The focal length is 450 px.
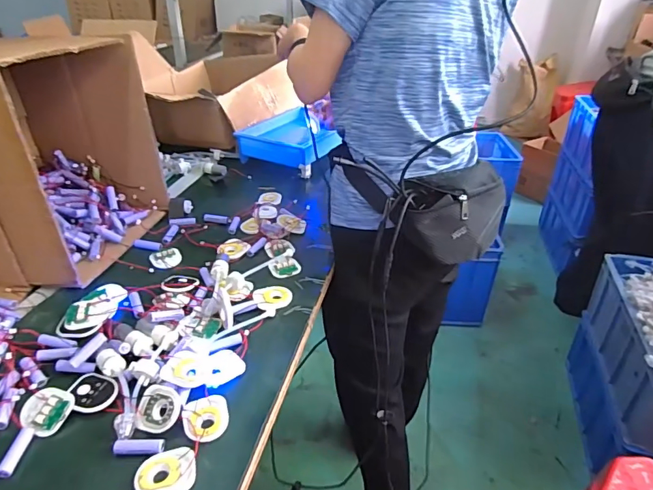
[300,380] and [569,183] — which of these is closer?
[300,380]

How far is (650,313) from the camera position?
41.15 inches

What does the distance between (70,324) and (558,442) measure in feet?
4.159

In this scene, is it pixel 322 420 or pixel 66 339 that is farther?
pixel 322 420

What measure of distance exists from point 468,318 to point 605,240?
20.58 inches

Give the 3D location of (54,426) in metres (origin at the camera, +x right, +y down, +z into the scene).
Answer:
(-0.306, 0.204, 0.503)

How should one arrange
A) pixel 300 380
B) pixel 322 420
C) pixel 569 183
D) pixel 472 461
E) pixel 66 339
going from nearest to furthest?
pixel 66 339, pixel 472 461, pixel 322 420, pixel 300 380, pixel 569 183

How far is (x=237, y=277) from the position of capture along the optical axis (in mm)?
689

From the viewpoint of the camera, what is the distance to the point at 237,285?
69.0 centimetres

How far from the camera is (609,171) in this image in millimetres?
1331

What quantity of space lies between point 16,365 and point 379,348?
548 millimetres

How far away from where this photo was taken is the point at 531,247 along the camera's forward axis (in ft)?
7.042

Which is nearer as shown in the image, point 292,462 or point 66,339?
point 66,339

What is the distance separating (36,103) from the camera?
869 millimetres

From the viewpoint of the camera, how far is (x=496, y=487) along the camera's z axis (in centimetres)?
116.0

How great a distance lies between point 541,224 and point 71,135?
78.45 inches

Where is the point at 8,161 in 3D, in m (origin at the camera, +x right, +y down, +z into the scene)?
(-0.430, -0.113, 0.603)

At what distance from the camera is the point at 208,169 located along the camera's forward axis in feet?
3.574

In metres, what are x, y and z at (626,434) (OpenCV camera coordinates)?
(0.705, 0.446, 1.049)

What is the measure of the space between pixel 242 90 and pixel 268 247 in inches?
22.73

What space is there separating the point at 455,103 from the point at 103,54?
611mm

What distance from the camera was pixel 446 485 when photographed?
1.172 m

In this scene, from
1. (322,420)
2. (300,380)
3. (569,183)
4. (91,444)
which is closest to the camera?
(91,444)
